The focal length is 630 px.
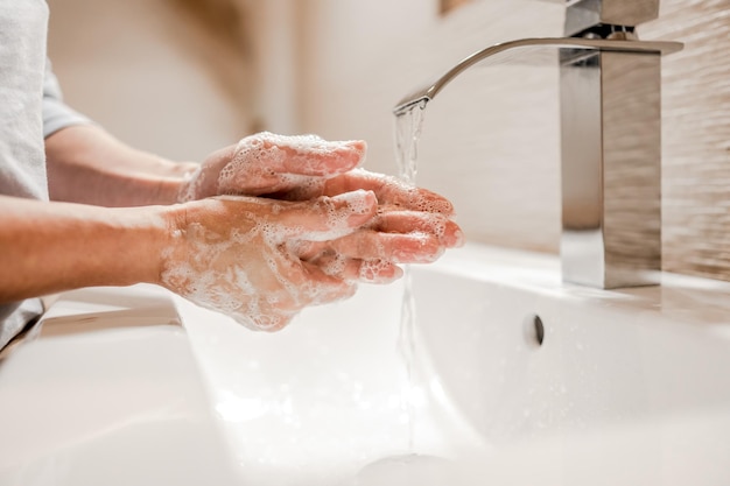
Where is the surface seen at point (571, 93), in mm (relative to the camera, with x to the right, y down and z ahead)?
(199, -143, 604)

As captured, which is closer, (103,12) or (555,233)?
(555,233)

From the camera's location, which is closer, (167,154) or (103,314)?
(103,314)

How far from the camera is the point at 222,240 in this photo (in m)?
0.46

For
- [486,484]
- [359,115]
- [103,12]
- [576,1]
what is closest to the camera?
[486,484]

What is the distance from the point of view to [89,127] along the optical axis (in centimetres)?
83

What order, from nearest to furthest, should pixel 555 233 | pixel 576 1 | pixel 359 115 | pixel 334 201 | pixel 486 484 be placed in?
pixel 486 484
pixel 334 201
pixel 576 1
pixel 555 233
pixel 359 115

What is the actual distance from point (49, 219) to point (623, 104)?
0.48 m

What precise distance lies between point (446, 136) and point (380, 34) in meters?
0.42

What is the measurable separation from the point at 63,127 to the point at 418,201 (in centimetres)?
53

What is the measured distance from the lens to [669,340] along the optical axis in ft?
1.42

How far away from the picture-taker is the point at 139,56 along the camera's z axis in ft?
6.67

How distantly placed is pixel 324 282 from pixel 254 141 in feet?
0.42

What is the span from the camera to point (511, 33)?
0.91m

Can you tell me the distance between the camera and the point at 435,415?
0.67 m

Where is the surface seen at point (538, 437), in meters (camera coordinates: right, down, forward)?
(0.15, 0.17, 0.54)

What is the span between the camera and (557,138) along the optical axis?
0.83 meters

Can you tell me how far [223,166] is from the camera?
55 cm

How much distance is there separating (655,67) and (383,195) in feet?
0.91

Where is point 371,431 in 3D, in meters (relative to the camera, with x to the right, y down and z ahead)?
(0.01, 0.19, 0.63)

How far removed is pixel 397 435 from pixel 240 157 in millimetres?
312

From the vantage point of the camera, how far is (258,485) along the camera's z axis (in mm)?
500

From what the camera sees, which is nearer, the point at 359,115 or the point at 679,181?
the point at 679,181
